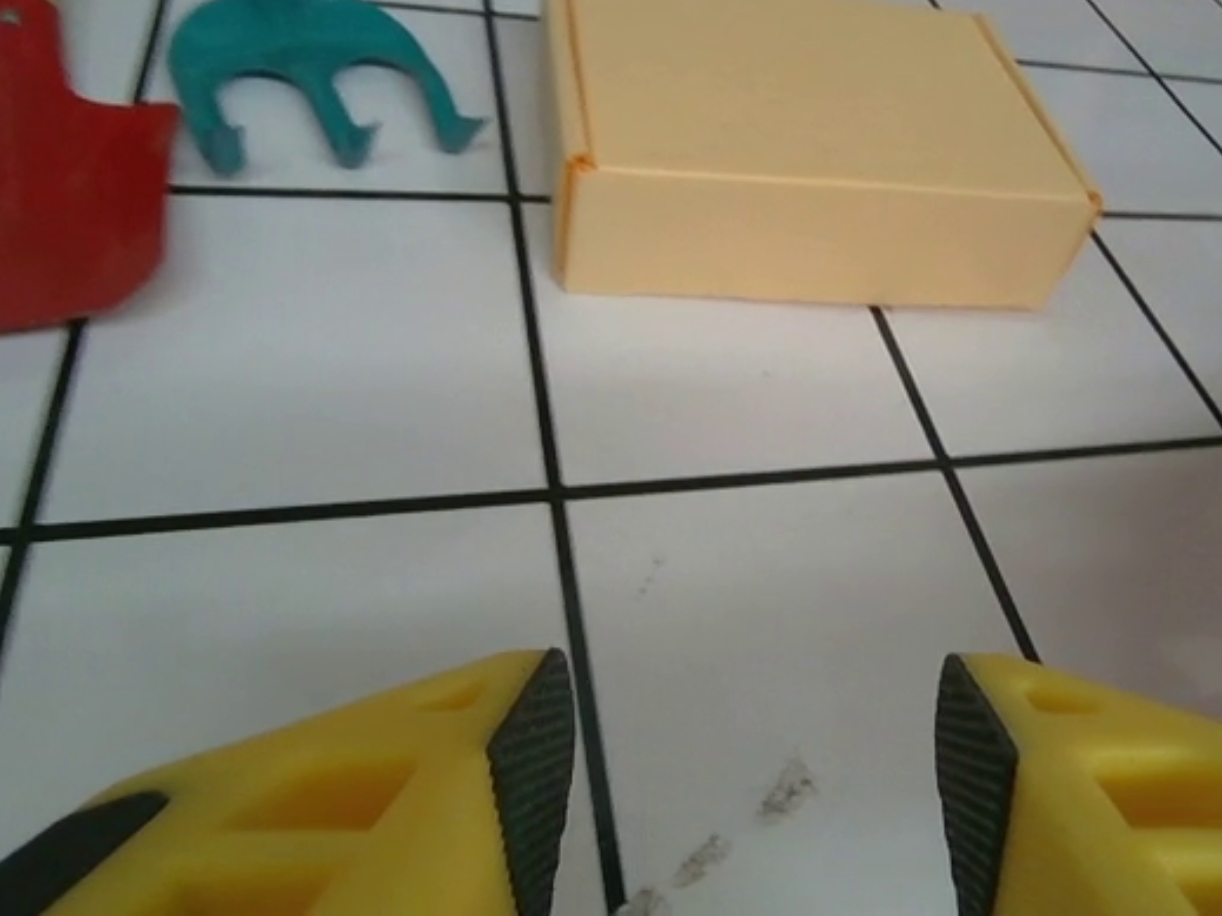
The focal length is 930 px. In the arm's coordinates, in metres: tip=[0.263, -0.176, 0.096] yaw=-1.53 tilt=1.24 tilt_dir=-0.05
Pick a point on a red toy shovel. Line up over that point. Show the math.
Red toy shovel: at (78, 168)
Where the gripper would land: (615, 914)
Error right in the image: about -0.148 m
Error up in the image: about 0.146 m
Image right, in the arm's axes = (cos(yaw), sin(yaw)) = (cos(-1.53), sin(-1.53)) = (0.041, -0.999)
Image up, in the arm's axes = (-sin(yaw), cos(yaw)) = (0.999, 0.041)
Move = error right * image right + error up * image up = -0.148 * (0.041, -0.999) + 0.146 * (0.999, 0.041) = (0.140, 0.154) m
New position = tip + move = (0.263, -0.176) + (0.140, 0.154) = (0.403, -0.022) m
Length of the move = sqrt(0.140^2 + 0.154^2) = 0.208 m
Lined up before the move (within 0.02 m)? 0.208 >= 0.02, so no
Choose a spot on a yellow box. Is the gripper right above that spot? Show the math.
Yellow box: at (764, 140)
Where the gripper would land: (615, 914)
Error right in the image: about 0.014 m
Error up in the image: about 0.170 m
Image right, in the arm's axes = (cos(yaw), sin(yaw)) = (cos(-1.53), sin(-1.53)) = (0.041, -0.999)
Image up, in the arm's axes = (-sin(yaw), cos(yaw)) = (0.999, 0.041)
Move = error right * image right + error up * image up = 0.014 * (0.041, -0.999) + 0.170 * (0.999, 0.041) = (0.170, -0.007) m
New position = tip + move = (0.263, -0.176) + (0.170, -0.007) = (0.433, -0.183) m
Length of the move = sqrt(0.170^2 + (-0.007)^2) = 0.170 m
Lined up (within 0.02 m)? 0.170 >= 0.02, so no
